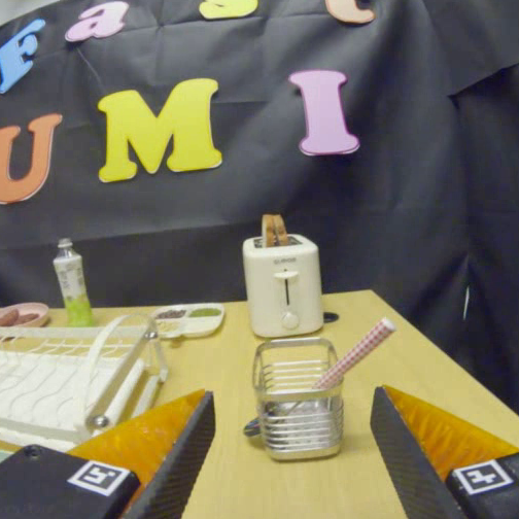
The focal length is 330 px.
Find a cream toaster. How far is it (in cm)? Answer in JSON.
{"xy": [284, 289], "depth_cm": 51.1}
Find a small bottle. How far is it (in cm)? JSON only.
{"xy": [69, 271], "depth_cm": 53.9}
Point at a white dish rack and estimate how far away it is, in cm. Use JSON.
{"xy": [37, 384], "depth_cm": 31.3}
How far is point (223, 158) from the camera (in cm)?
79.5
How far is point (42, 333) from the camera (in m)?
0.398
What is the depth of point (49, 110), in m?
0.663
